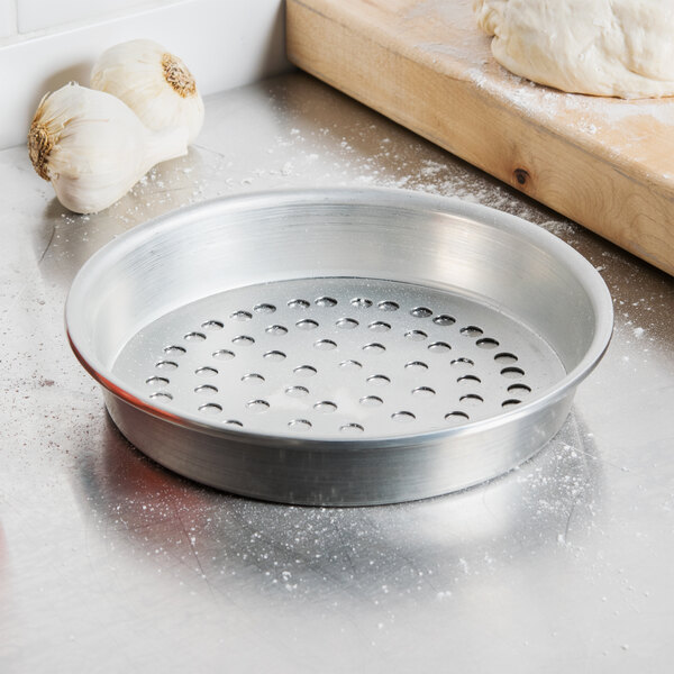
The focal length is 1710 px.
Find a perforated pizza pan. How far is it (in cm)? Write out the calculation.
Position in the image: (340, 343)
Opposite edges: (71, 338), (606, 343)
Size in pixels = √((606 − 71)² + (343 − 338)²) = 535 px
True size ≈ 19.8 cm
Distance from the camera = focal length × true size ÷ size in pixels = 1710 × 19.8 ÷ 535 = 63.3 cm
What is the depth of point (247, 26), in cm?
85.3
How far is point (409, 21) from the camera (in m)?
0.821
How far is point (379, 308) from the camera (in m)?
0.662
